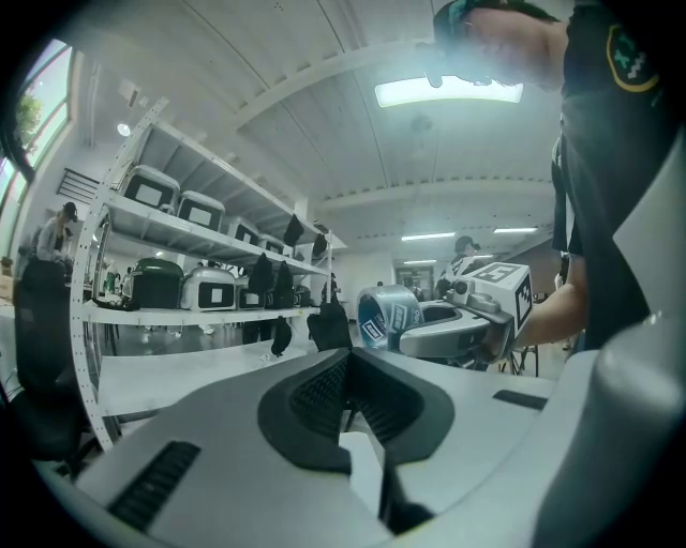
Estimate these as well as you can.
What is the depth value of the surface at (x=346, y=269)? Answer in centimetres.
Depth: 542.7 cm.
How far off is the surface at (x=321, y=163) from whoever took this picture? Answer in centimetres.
199.5 cm, roughly.
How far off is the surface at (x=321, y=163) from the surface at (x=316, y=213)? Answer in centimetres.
It's about 117.2 cm.
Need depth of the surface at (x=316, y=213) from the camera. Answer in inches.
That's 121.5 in.
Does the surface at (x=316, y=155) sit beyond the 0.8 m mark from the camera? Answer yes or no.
Yes.
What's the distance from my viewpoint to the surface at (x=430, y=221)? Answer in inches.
Looks like 136.7 in.
